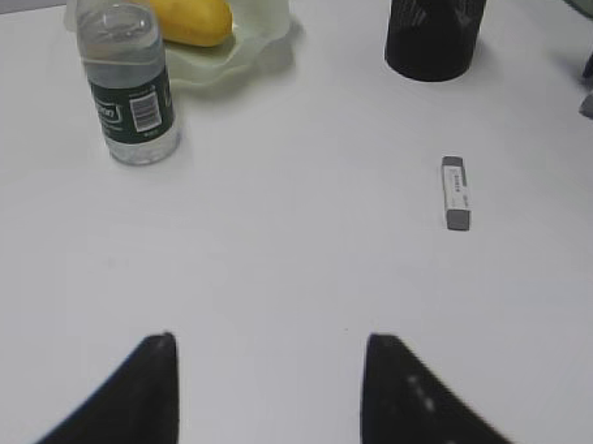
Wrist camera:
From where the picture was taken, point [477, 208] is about 0.476 meters away.
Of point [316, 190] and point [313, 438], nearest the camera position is point [313, 438].
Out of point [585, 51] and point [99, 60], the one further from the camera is point [585, 51].
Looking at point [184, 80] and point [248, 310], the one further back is point [184, 80].
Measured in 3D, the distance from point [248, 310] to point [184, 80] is 0.245 meters.
